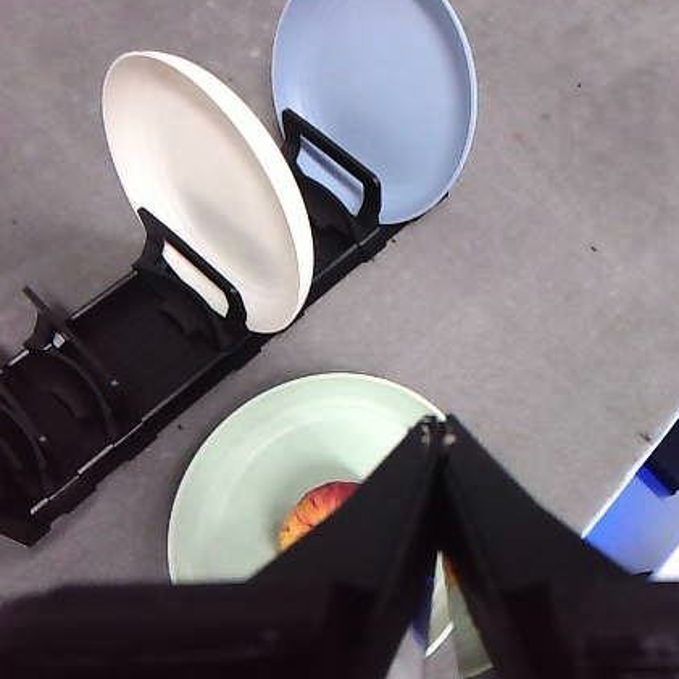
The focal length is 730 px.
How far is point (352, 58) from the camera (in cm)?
56.8
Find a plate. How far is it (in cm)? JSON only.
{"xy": [273, 454], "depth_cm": 50.7}
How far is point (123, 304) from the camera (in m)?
0.556
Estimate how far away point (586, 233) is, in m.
0.605
